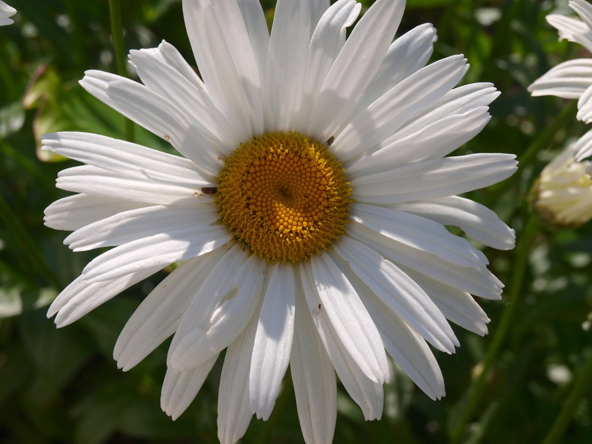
How far apart are the white petal @ <434, 178> and the flower disc florets @ <283, 196> in real space, point to point? [m] Reply in plain English.
Answer:
Straight-line distance, the white petal @ <434, 178> to the flower disc florets @ <283, 196>: 0.031 meters.
Is the spot at <354, 107> less than 0.09 meters out from the lens?
Answer:
no
how far away is the flower disc florets @ <283, 196> from the camera in this shot
[m] Use a full sentence.
Answer:
Relative to the camera, the flower disc florets @ <283, 196> sit at a depth of 0.184 meters.
the depth at the white petal @ <434, 178>? [m] Use a full sentence.
Answer:
Measured from the camera, the white petal @ <434, 178> is 0.171 meters away.
How far back from the lens is the spot at <287, 148>? [m] Use a full sentence.
Answer:
The picture puts the spot at <287, 148> at a depth of 0.184 meters.
